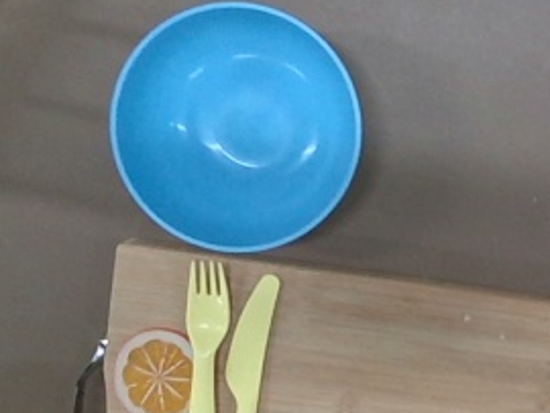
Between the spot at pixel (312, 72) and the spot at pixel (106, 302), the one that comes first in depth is the spot at pixel (312, 72).
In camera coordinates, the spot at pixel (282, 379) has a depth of 19.4 in.
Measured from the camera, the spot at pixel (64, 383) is 21.0 in away.
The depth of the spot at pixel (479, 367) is 18.5 in.
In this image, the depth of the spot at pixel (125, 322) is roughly 19.9 in.
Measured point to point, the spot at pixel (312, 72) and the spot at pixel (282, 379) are 7.4 in apart.
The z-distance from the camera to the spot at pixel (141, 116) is 17.7 in.
